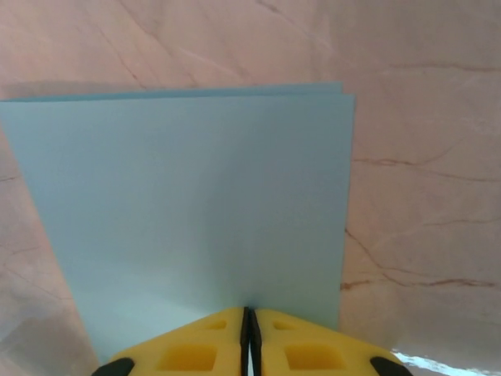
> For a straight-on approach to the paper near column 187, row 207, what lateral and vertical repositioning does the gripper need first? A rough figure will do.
Left by 0.02 m / up by 0.03 m.
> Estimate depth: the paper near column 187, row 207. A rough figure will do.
0.08 m.
